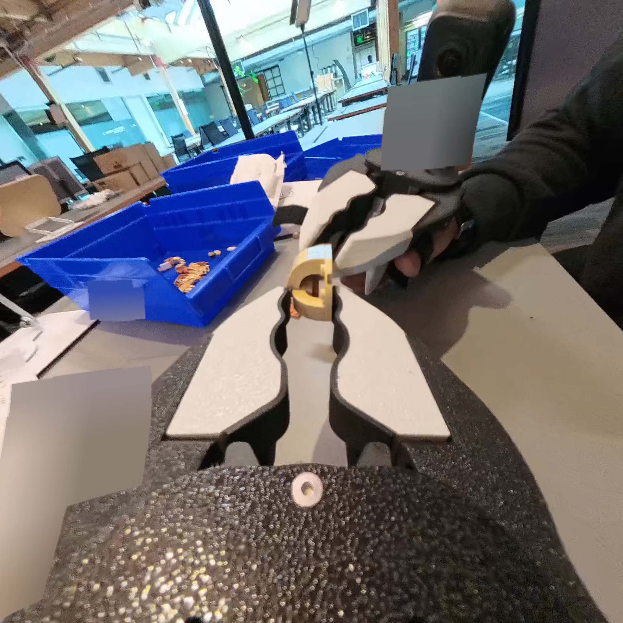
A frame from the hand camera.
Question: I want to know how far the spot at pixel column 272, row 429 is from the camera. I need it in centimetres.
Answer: 7.2 centimeters

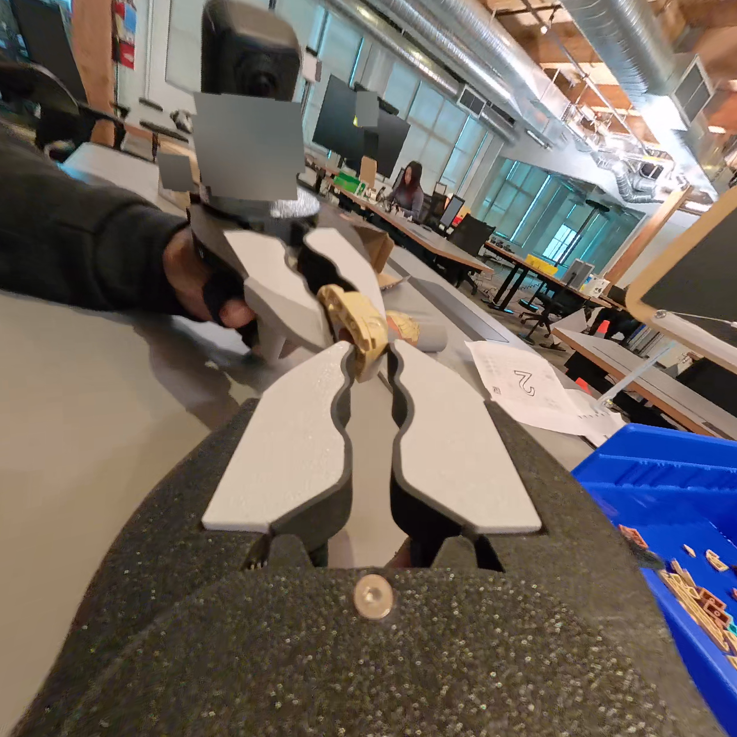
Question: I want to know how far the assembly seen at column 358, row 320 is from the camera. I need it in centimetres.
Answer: 13.7 centimeters

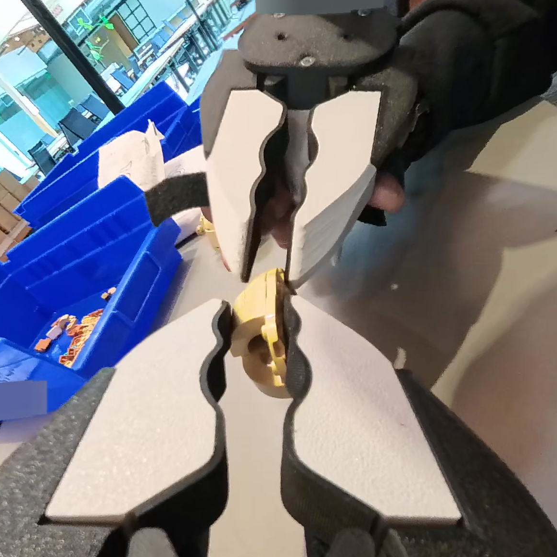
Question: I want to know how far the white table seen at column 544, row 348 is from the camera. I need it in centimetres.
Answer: 16.7 centimeters

